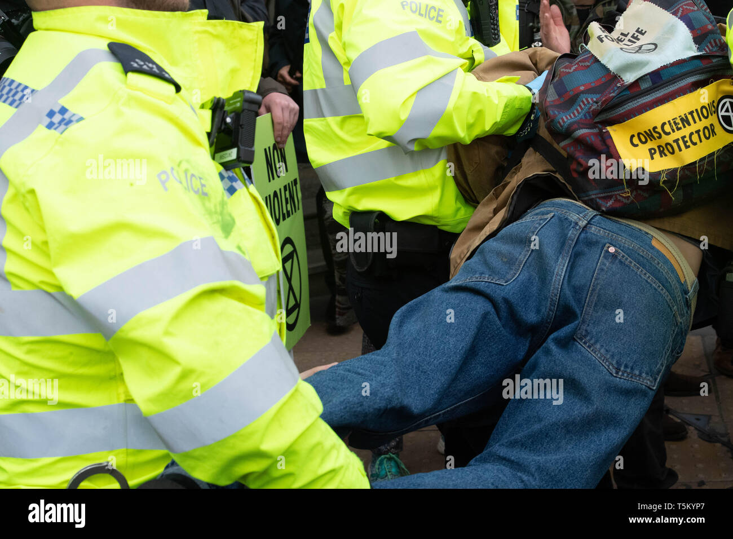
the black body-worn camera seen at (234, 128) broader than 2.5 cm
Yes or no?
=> yes
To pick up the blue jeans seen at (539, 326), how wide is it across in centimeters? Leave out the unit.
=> 43
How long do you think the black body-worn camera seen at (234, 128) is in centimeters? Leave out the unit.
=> 12
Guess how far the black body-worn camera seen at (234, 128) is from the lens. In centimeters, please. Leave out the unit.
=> 152
